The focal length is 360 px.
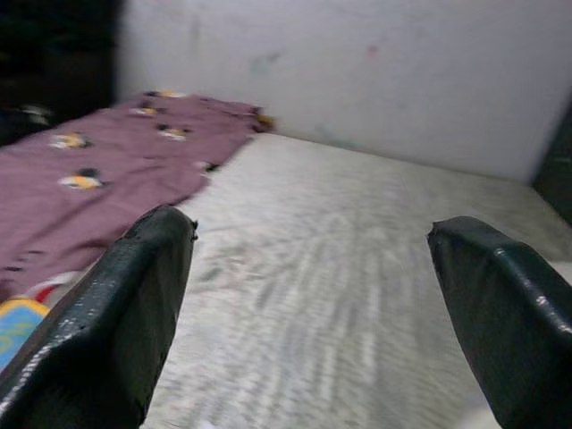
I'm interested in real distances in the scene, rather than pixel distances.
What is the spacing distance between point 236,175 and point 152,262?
43.02 inches

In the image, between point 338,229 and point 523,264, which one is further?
point 338,229

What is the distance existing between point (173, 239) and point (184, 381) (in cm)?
50.4

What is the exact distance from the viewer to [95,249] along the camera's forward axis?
0.719 m

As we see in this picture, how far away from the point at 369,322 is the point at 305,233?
0.297 m

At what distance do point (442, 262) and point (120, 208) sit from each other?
34.26 inches

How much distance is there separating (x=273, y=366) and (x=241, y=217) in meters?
0.443

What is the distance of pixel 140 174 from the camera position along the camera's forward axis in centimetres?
101.6

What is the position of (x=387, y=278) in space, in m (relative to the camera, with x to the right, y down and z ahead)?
(0.219, 0.139, 0.780)

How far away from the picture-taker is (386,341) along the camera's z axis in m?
0.624

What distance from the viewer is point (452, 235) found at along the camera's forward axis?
9.1cm

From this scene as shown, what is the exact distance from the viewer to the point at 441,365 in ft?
1.951

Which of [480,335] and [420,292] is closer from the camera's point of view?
[480,335]

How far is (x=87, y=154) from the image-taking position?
1.108 metres

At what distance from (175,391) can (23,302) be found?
29.6 cm

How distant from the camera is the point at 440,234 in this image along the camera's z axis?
99 millimetres

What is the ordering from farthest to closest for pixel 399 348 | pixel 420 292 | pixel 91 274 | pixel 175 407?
pixel 420 292
pixel 399 348
pixel 175 407
pixel 91 274

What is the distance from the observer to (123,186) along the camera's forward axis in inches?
37.45

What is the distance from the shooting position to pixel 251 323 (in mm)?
623

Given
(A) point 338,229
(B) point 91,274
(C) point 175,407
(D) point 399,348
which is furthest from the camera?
(A) point 338,229

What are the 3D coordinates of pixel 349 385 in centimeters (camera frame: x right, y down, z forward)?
(9.6, 25.5, 54.0)

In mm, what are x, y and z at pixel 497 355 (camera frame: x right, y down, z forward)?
(43, 28, 73)

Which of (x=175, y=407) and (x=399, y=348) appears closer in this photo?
(x=175, y=407)
